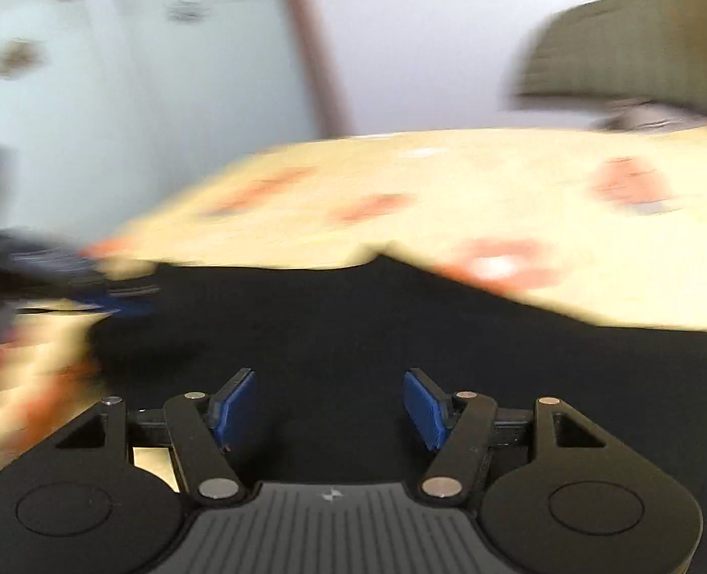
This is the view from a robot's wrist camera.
(1) the depth at the spot at (212, 333) in cm? Just the number.
Solution: 29.5
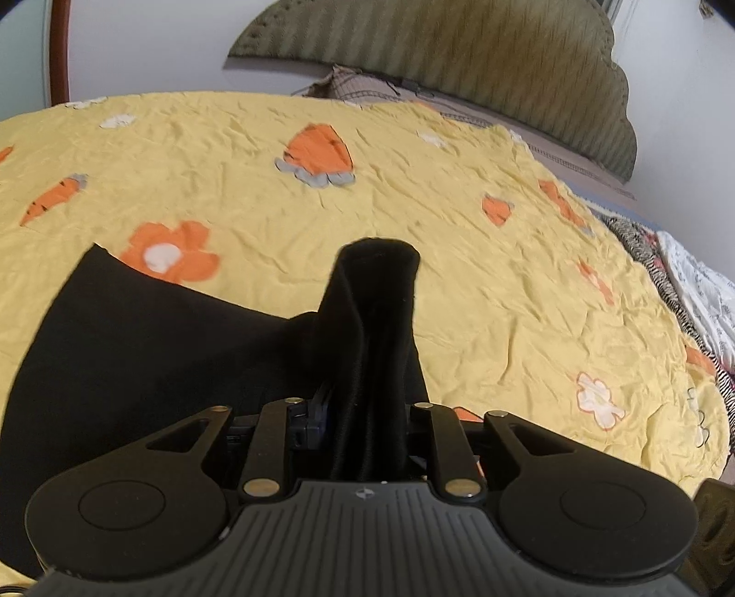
(2) the depth at the spot at (545, 267) in cm? Just the number.
Solution: 40.6
